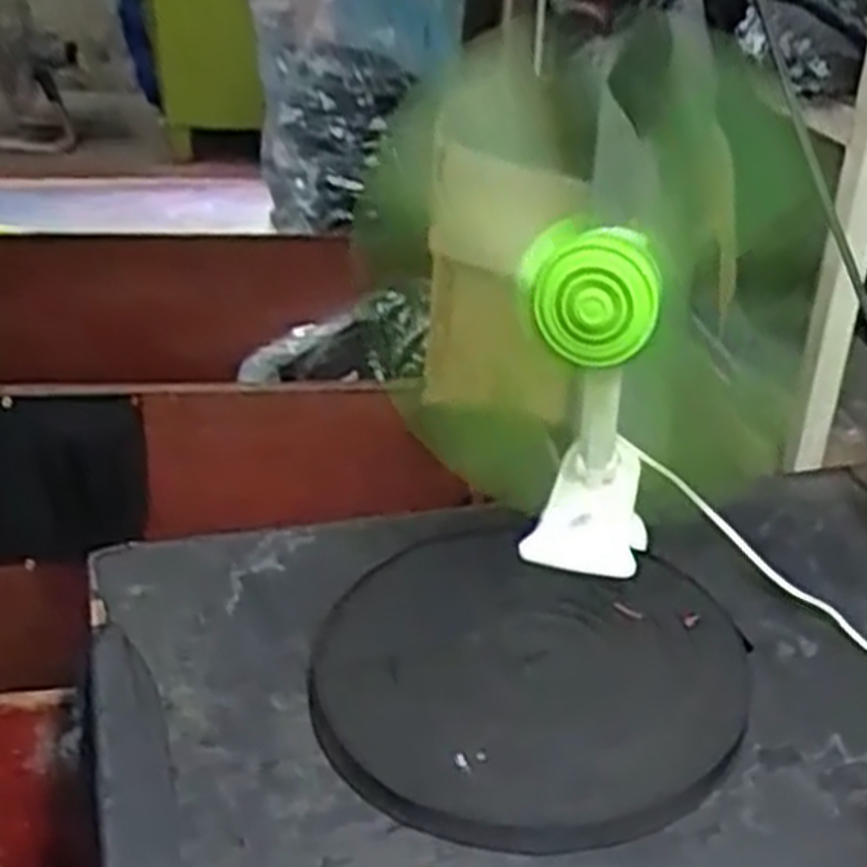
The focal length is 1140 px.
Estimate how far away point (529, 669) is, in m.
0.73
